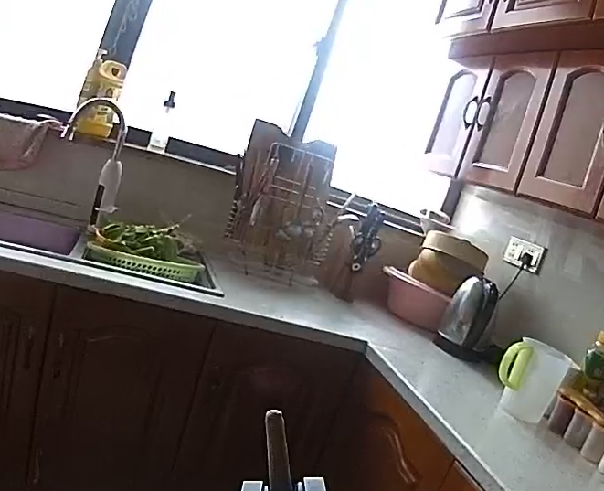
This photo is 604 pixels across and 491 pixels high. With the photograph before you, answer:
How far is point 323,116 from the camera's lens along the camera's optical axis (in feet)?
6.48

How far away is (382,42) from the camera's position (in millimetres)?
1978

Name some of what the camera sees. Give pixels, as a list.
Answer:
- wooden utensil handle (279, 468)

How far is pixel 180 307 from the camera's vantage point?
1.19m

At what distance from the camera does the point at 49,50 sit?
1.68 meters

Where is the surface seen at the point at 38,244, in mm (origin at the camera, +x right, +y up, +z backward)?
(-695, 24, -1391)

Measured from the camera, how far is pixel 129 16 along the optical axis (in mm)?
1708

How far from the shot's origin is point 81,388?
116.9cm

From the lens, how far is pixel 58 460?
1189 mm

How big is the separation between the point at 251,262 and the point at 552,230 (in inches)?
36.28

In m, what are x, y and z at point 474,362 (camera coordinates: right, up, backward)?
(0.480, -0.309, -1.485)

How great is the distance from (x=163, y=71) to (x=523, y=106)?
44.11 inches

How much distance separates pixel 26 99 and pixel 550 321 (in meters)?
1.78

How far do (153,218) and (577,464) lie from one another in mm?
1298

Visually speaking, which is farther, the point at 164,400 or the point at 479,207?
the point at 479,207

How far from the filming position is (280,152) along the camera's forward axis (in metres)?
1.59

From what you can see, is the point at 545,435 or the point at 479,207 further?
the point at 479,207

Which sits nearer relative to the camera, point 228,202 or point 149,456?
point 149,456
